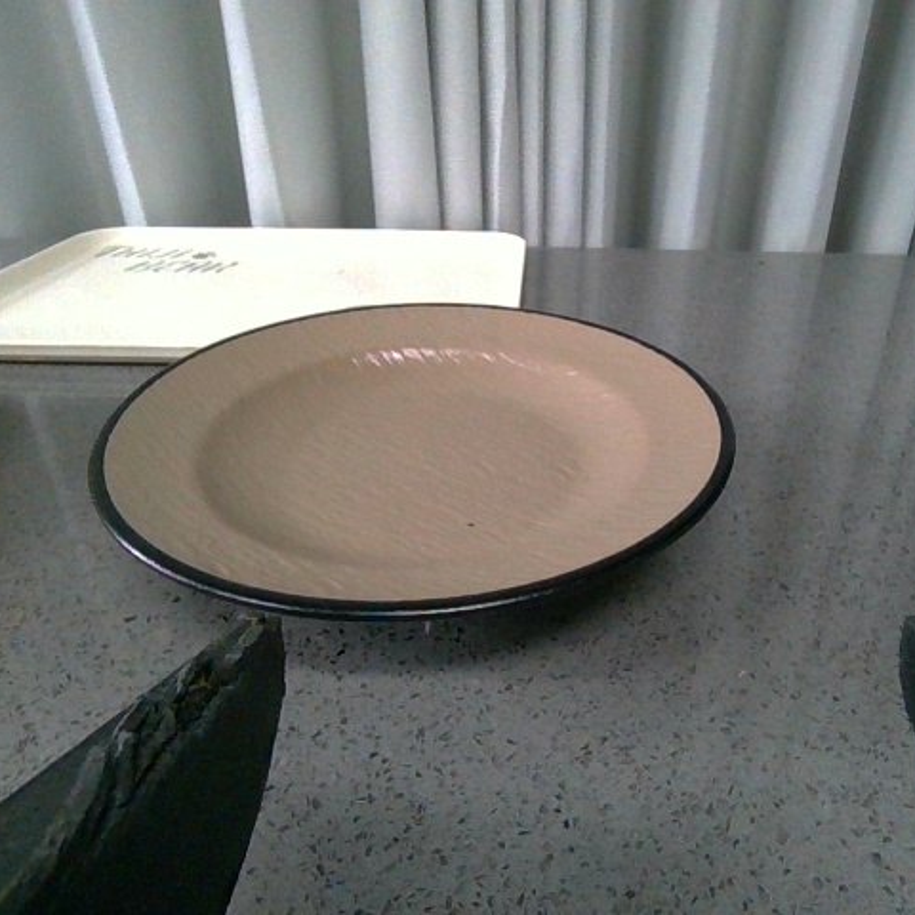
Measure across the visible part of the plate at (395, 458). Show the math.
Actual size ≈ 21.3 cm
Edge pixels: (89, 475), (733, 447)
Size in pixels = sqrt((733 - 89)^2 + (475 - 447)^2) = 645 px
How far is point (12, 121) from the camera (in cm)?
66.9
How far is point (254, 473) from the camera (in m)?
0.291
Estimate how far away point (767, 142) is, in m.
0.662
